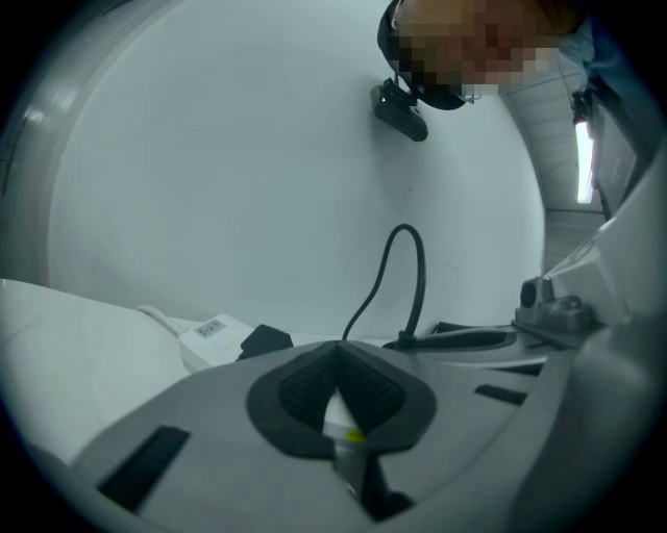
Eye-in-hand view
Prompt: From where this photo was taken, how far away is point <249, 157>?
Response: 13.0cm

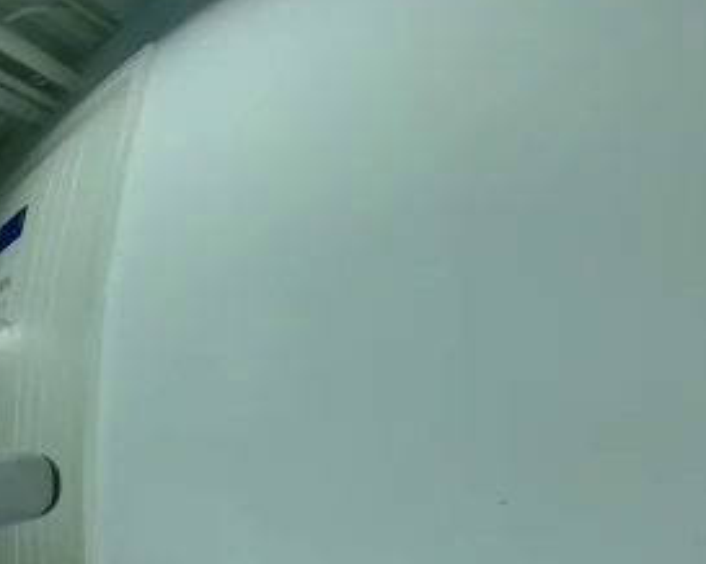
Prompt: From where this photo was taken, how far away is point <614, 283>?
Response: 36.4cm

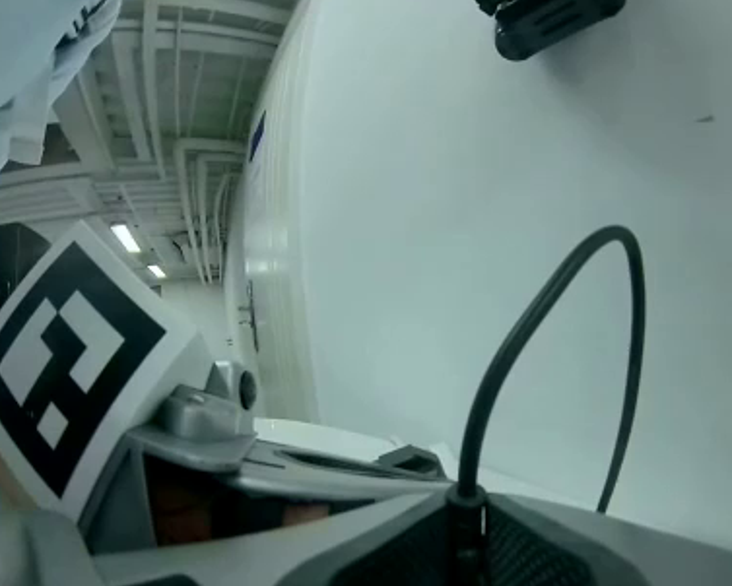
Prompt: From where this photo was taken, how far away is point <653, 330>?
Response: 10.6cm

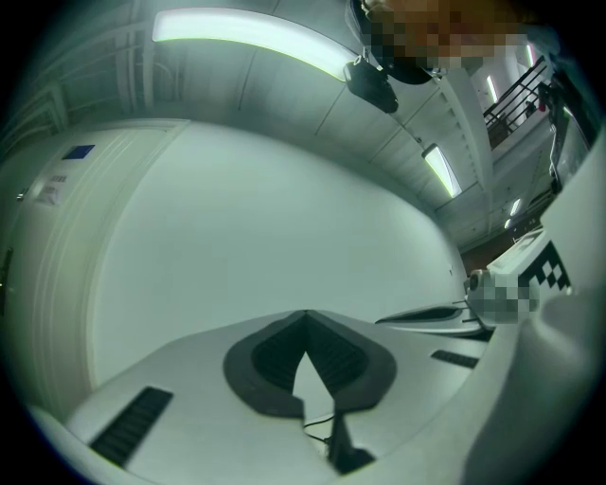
Prompt: From where this photo was taken, how far away is point <191, 159>?
Response: 42.7cm

